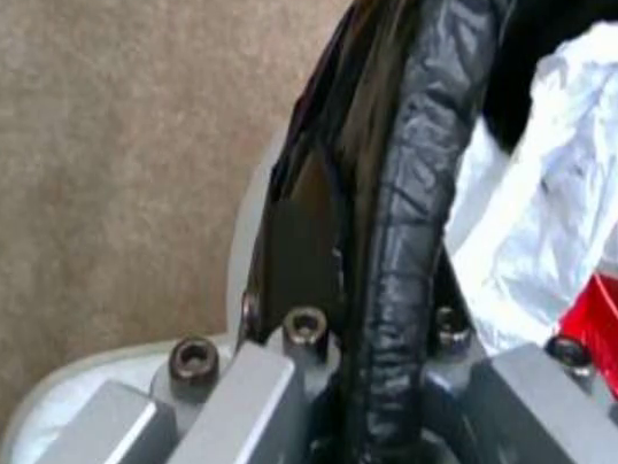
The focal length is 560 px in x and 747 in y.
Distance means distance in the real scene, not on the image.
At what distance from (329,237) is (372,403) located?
3.3 cm

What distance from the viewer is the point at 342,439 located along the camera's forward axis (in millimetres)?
92

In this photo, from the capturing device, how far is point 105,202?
1.351ft

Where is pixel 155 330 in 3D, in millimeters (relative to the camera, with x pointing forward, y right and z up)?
(399, -110, -52)

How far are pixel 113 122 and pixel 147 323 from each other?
127 millimetres

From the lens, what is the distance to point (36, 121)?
1.337ft

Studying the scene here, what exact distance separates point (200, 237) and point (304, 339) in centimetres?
35.2

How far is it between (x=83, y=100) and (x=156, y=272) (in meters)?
0.121

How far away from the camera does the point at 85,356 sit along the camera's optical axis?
36.1cm

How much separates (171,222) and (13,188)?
0.372 ft

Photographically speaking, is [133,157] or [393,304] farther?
[133,157]

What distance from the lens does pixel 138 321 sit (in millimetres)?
395

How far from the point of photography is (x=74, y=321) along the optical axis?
1.231 ft

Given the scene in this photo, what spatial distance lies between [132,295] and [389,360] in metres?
0.341

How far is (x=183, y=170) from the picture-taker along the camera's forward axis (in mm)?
450

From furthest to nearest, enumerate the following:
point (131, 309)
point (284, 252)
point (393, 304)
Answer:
1. point (131, 309)
2. point (284, 252)
3. point (393, 304)

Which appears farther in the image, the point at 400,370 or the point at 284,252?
the point at 284,252

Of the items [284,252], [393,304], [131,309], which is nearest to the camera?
[393,304]

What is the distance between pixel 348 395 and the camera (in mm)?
91

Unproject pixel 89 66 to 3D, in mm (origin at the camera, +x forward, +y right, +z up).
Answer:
(442, -179, 101)

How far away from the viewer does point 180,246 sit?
16.86 inches

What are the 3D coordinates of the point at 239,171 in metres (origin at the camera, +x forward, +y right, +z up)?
(0.474, -0.060, 0.039)
